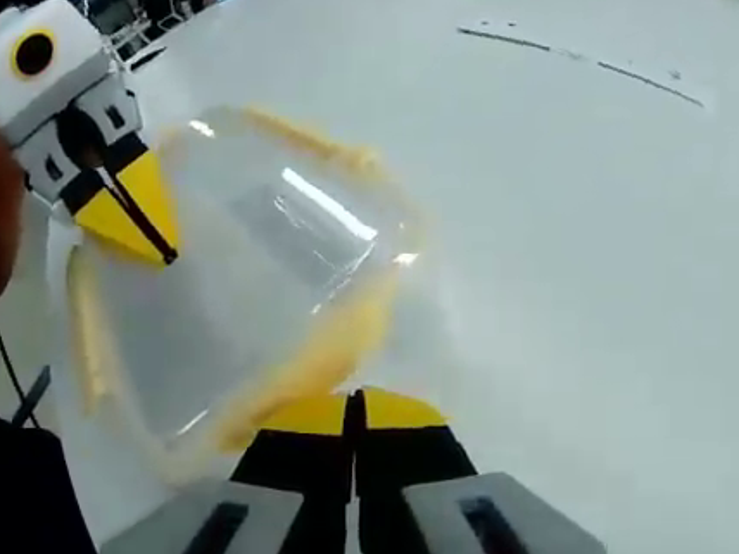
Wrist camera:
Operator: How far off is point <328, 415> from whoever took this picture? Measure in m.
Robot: about 0.095m
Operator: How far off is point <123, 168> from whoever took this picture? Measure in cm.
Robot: about 13.3cm
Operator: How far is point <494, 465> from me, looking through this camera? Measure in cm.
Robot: about 13.7cm
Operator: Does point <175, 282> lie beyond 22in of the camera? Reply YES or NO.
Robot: NO
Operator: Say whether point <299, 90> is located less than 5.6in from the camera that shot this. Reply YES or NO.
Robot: NO
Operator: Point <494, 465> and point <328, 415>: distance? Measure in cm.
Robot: about 9.0cm
